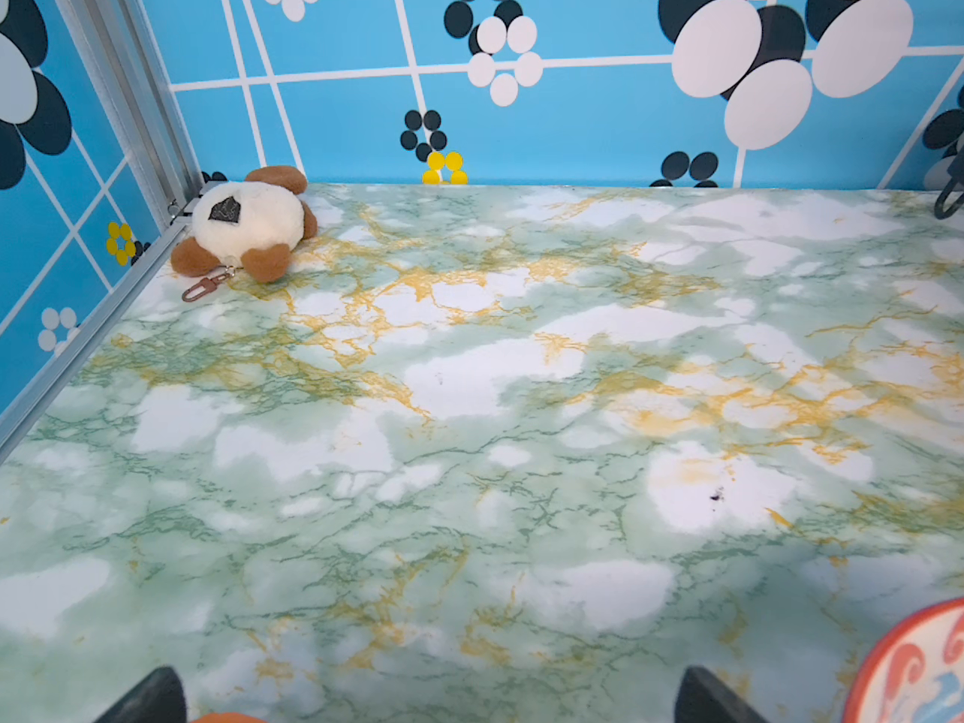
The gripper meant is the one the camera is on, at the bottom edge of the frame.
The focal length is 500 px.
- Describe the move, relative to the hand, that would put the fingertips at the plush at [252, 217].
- left by 0.102 m / up by 0.047 m / forward by 0.265 m
